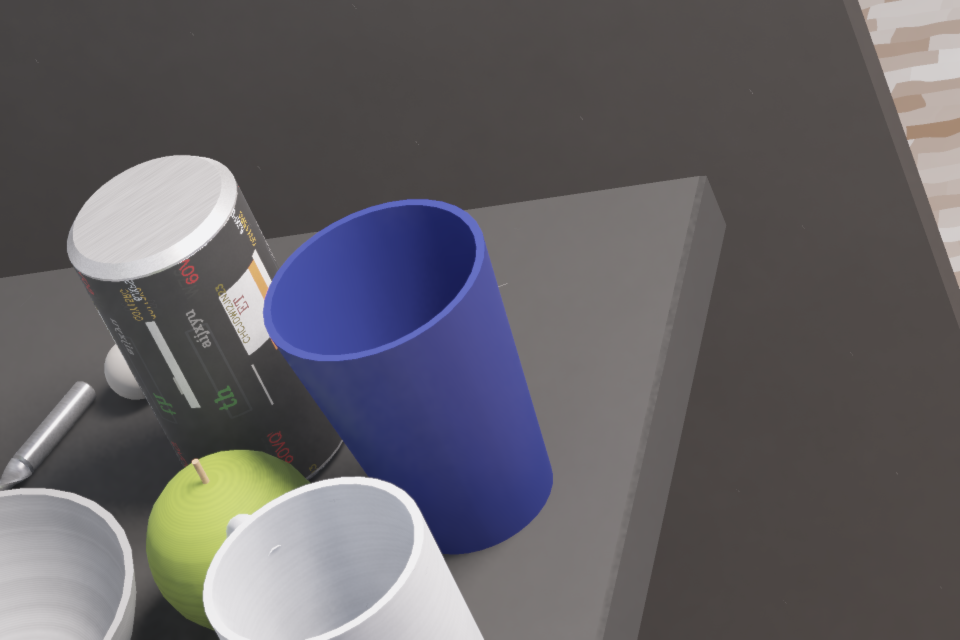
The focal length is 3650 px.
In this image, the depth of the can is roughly 4 ft.
